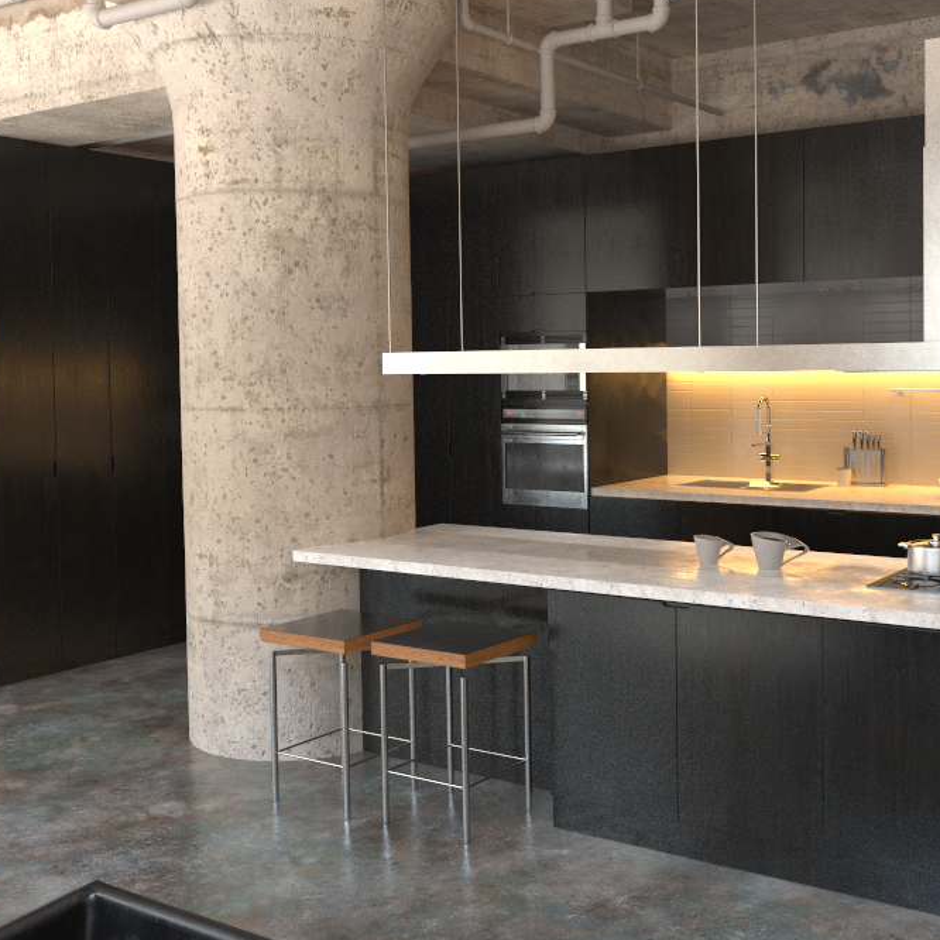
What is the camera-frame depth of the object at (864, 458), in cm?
776.3
